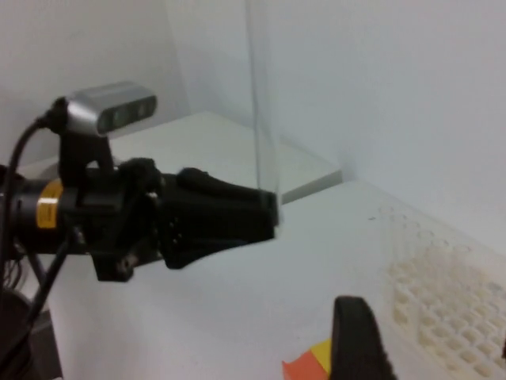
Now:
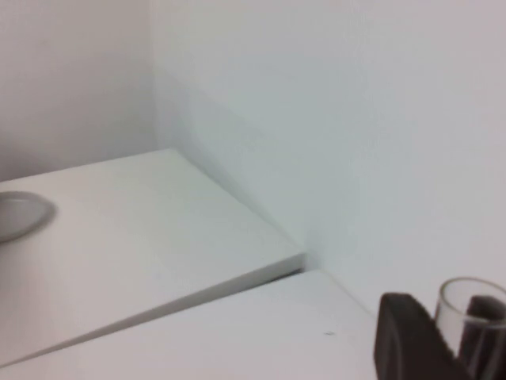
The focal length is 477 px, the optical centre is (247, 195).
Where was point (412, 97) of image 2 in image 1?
[405, 12]
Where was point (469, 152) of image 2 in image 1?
[451, 45]
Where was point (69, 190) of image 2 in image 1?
[130, 149]
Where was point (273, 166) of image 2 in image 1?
[300, 100]
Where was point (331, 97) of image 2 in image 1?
[343, 28]
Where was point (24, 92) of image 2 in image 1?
[81, 73]
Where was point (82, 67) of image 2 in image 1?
[126, 47]
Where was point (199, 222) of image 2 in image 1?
[243, 158]
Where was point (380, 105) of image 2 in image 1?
[382, 24]
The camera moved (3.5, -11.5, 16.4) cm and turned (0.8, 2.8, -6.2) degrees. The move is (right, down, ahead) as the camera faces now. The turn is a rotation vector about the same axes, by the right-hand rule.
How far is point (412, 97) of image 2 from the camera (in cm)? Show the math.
Same point in image 1: (405, 12)
Lens distortion: small
Without the rotation = (405, 12) rotated by (-0.8, -2.8, 6.2) degrees = (397, 39)
Disparity in y = 39 − 97 = -58 px
Pixels from centre = 39 − 195 = -156 px
Depth = (focal length × move down − pixels from centre × move ahead) / disparity = (477 × (-11.5) − (-156) × 16.4) / (-58) = (-5485.5 − (-2558.4)) / (-58) = -2927.1 / (-58) = 50.5 cm
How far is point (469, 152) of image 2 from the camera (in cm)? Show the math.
Same point in image 1: (451, 45)
Lens distortion: small
Without the rotation = (451, 45) rotated by (-0.8, -2.8, 6.2) degrees = (437, 76)
Disparity in y = 76 − 152 = -76 px
Pixels from centre = 76 − 195 = -119 px
Depth = (focal length × move down − pixels from centre × move ahead) / disparity = (477 × (-11.5) − (-119) × 16.4) / (-76) = (-5485.5 − (-1951.6)) / (-76) = -3533.9 / (-76) = 46.5 cm
